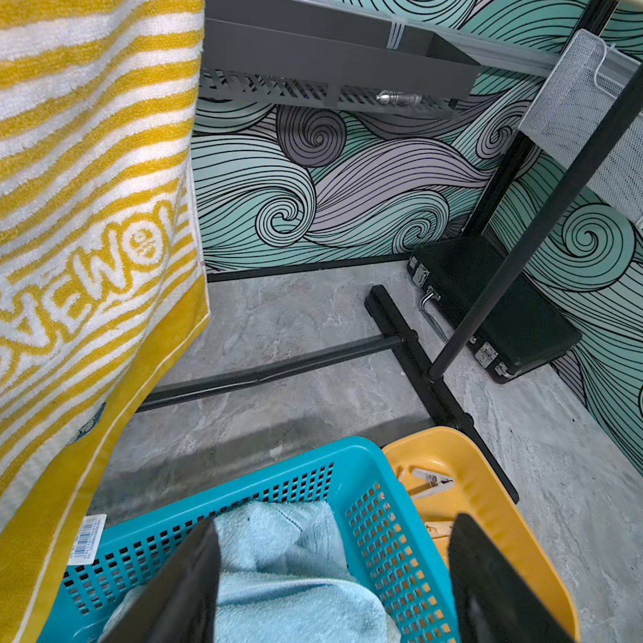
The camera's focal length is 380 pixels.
[INFO] pre-approach end effector alignment for the blue towel at <292, 595> (centimeters; count right and down as positive): (-3.7, 25.8)
[INFO] the label at <82, 555> alignment move from the gripper's centerline (centimeters; count right and down as positive): (-19.7, 20.1)
[INFO] axial distance tip to the blue towel at <292, 595> (centimeters): 12.4
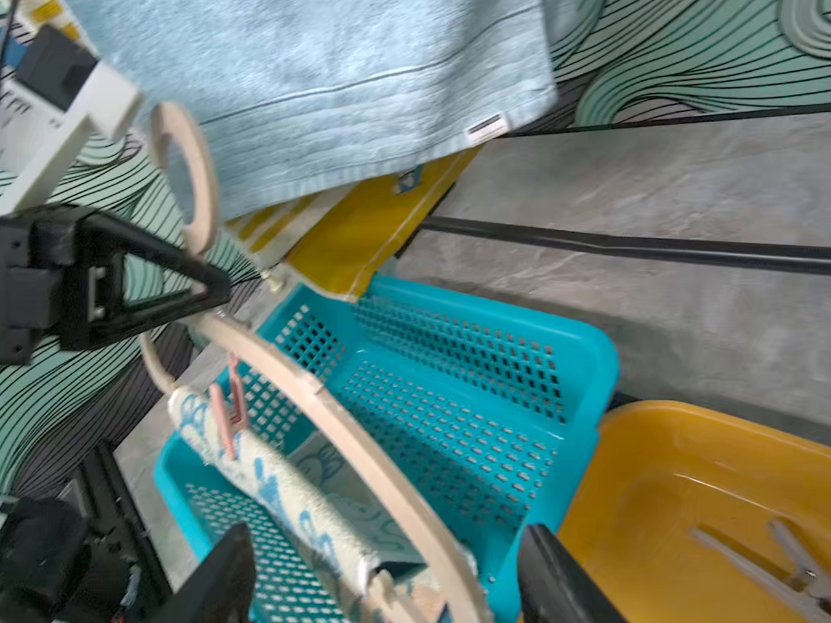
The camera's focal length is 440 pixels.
[INFO] pre-approach end effector alignment for the white clothespin at <810, 592> (centimeters; use signs: + is right and down): (22.6, 14.4)
[INFO] axial distance tip to the yellow tray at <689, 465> (centimeters): 15.3
